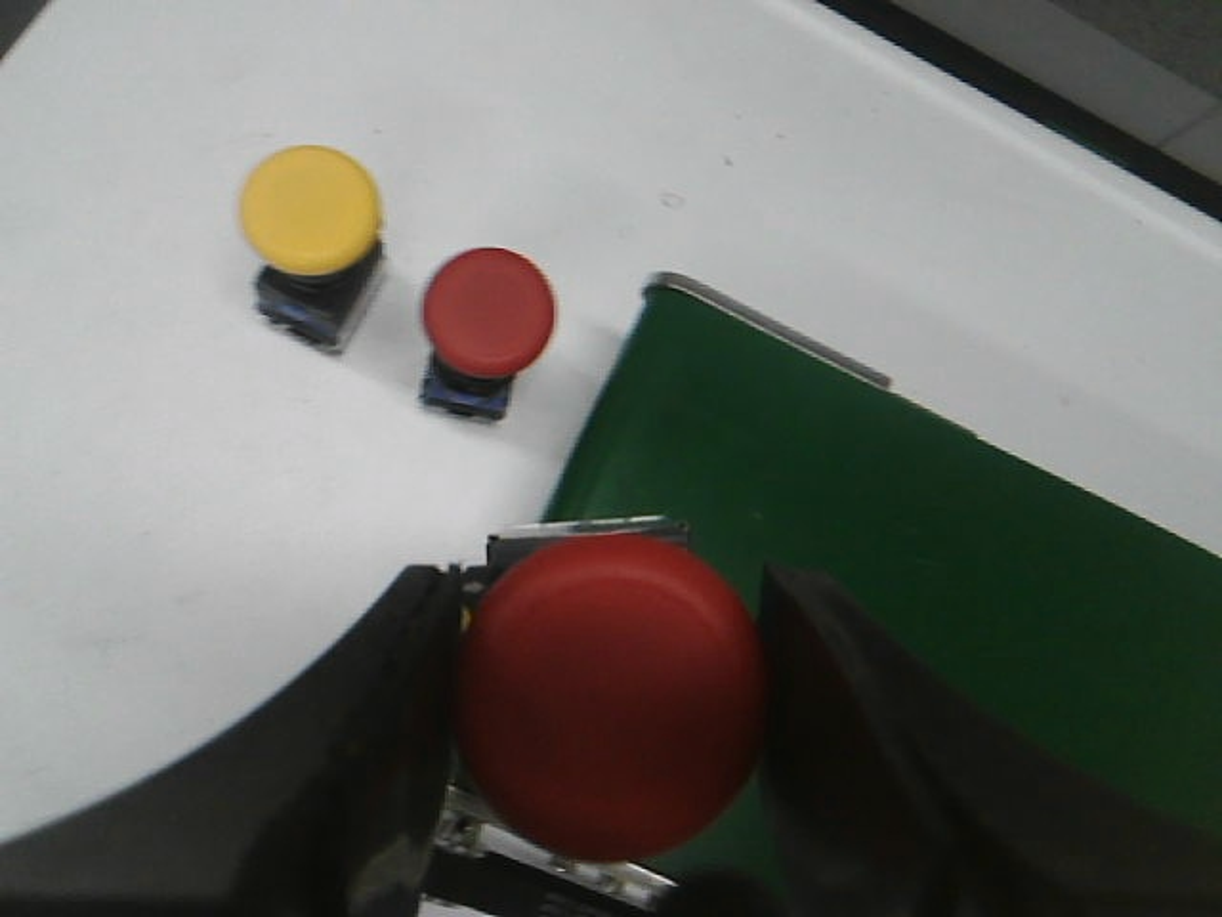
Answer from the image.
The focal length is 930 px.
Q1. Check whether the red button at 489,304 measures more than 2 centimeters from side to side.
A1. yes

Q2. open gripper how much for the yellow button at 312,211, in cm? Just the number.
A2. 3.7

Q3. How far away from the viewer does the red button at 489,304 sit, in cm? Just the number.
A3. 26.5

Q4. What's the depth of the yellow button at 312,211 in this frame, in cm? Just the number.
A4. 26.1

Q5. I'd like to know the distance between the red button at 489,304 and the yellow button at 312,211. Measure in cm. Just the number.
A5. 5.5

